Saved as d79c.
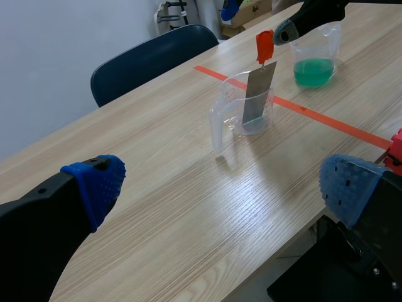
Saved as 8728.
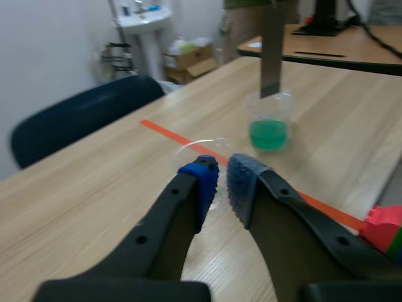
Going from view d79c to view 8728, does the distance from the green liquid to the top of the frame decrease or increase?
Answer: increase
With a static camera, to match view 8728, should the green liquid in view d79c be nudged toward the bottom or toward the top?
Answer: toward the bottom
